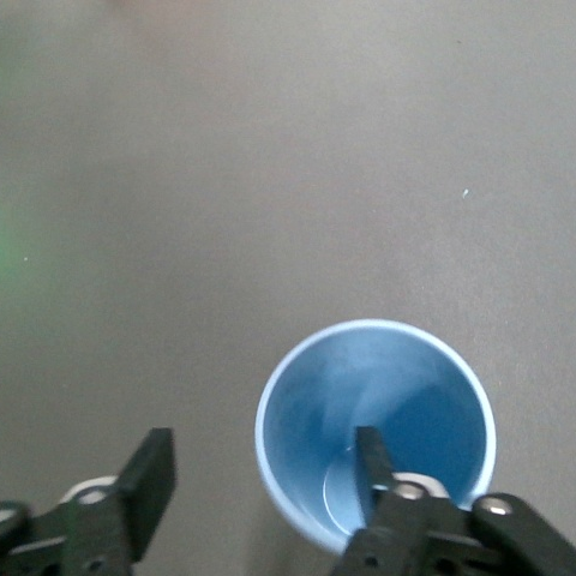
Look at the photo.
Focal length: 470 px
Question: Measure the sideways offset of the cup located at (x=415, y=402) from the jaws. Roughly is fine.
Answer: 6 cm to the right

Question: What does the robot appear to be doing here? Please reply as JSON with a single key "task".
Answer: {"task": "gripping or releasing a cup by its rim"}

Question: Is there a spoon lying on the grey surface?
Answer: No, there is no spoon on the surface.

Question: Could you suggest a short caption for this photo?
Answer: Gripper reaching over a blue cup

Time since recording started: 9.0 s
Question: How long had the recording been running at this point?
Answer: 9.0 s

